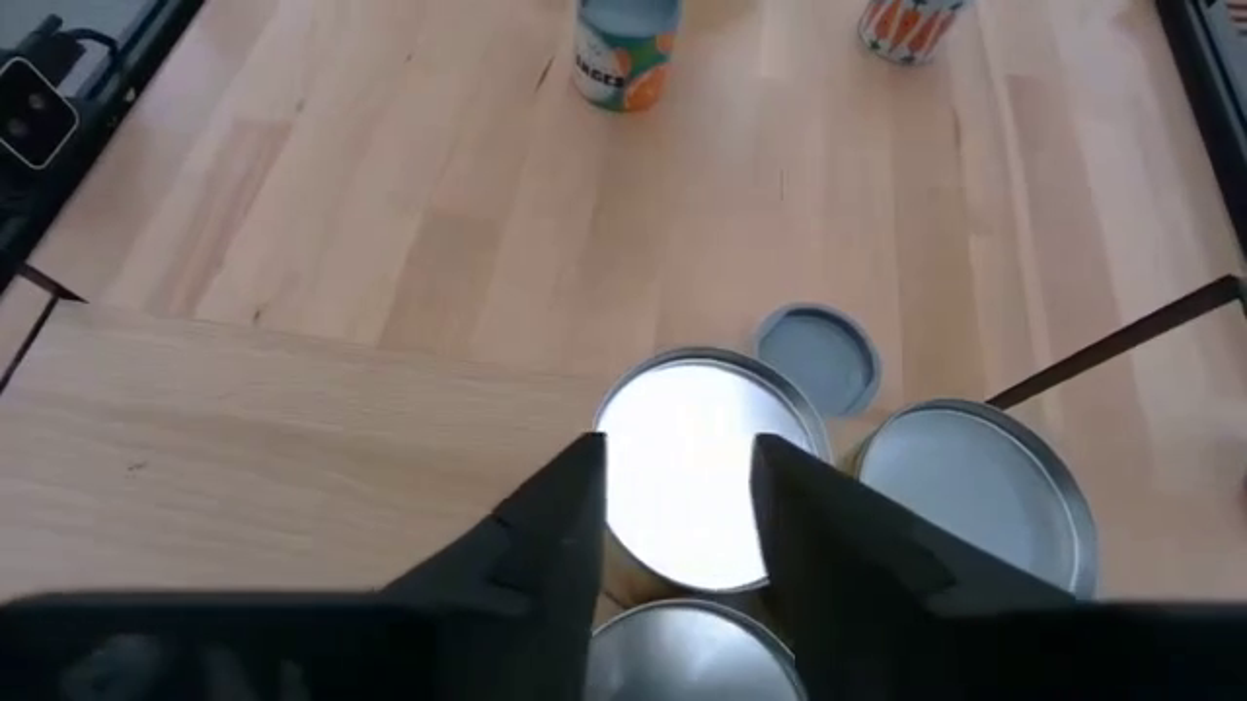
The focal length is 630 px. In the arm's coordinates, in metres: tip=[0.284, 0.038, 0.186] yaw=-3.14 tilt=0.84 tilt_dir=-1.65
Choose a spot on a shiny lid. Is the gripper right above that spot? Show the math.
Shiny lid: at (694, 468)
Going straight down, the gripper lands at: (640, 524)
Offset right in the picture ≈ 0.015 m
Offset up in the picture ≈ 0.016 m
Picture right, in the arm's axes = (cos(yaw), sin(yaw)) = (cos(-3.14), sin(-3.14)) = (-1.000, -0.002)
Picture up, in the arm's axes = (-sin(yaw), cos(yaw)) = (0.002, -1.000)
Move = offset right * picture right + offset up * picture up = 0.015 * (-1.000, -0.002) + 0.016 * (0.002, -1.000) = (-0.015, -0.016) m
Goal = tip + move = (0.284, 0.038) + (-0.015, -0.016) = (0.269, 0.022) m
Length of the move = sqrt((-0.015)^2 + (-0.016)^2) = 0.022 m
Lined up (within 0.02 m)? 0.022 >= 0.02, so no
